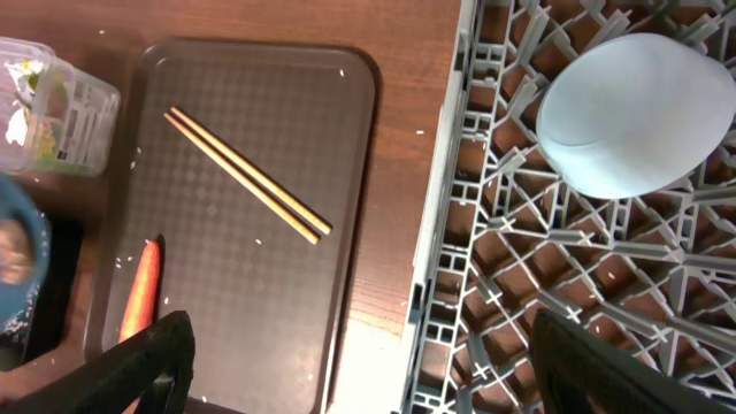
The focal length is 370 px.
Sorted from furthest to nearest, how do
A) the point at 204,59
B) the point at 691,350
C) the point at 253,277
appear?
the point at 204,59 > the point at 253,277 > the point at 691,350

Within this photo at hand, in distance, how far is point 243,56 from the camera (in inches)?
16.62

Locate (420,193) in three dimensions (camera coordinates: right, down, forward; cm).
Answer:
(5.6, -1.1, 37.4)

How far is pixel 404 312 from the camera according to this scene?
37.0cm

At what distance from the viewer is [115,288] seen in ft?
1.440

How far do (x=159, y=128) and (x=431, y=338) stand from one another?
15.19 inches

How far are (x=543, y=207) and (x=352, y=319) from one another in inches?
8.37

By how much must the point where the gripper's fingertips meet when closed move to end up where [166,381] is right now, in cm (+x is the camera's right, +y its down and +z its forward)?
(-4.4, 0.5, -1.2)

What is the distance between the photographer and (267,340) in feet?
1.293

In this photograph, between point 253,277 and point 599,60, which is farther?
point 253,277

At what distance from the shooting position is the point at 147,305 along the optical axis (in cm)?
41.1

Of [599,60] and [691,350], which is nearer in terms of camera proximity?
[599,60]

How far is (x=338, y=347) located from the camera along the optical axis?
15.00 inches

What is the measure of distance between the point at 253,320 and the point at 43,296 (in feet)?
0.821

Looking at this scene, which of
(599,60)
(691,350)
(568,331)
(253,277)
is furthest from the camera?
(253,277)

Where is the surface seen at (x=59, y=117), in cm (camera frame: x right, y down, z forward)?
(-31.9, -9.1, 38.6)

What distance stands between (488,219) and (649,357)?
0.171 metres

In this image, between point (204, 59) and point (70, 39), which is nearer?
point (204, 59)

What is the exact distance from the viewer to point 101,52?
1.543ft

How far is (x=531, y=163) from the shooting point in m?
0.342

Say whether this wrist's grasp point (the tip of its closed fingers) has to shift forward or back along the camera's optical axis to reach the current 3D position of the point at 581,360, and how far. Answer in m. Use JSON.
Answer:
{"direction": "back", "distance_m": 0.021}

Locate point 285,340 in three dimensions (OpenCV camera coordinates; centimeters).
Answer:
(-8.2, 14.3, 39.0)

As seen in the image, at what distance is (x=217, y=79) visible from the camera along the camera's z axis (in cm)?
42.8

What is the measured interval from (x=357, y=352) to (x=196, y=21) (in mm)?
423

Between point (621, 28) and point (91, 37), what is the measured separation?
0.585 meters

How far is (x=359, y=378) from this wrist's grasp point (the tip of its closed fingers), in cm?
31.3

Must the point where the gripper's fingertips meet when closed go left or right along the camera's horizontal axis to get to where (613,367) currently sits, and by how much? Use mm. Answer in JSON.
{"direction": "right", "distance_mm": 45}
